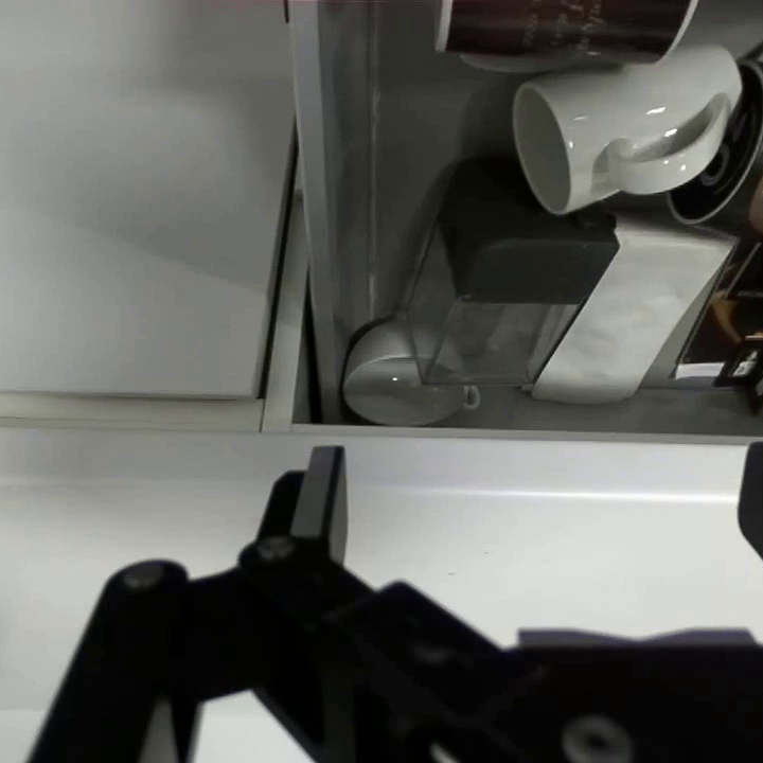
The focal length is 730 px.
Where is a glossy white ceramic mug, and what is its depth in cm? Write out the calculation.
Position in the image: (607, 122)
Edges: (517, 152), (734, 109)
Span in the image = √((734 - 517)² + (152 - 109)²) = 221 px
True span ≈ 11.1 cm
Depth = focal length · true span / span in the image = 730 · 11.1 / 221 = 36.7 cm
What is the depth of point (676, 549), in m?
0.45
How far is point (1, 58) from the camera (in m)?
0.59
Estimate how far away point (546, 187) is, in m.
0.40
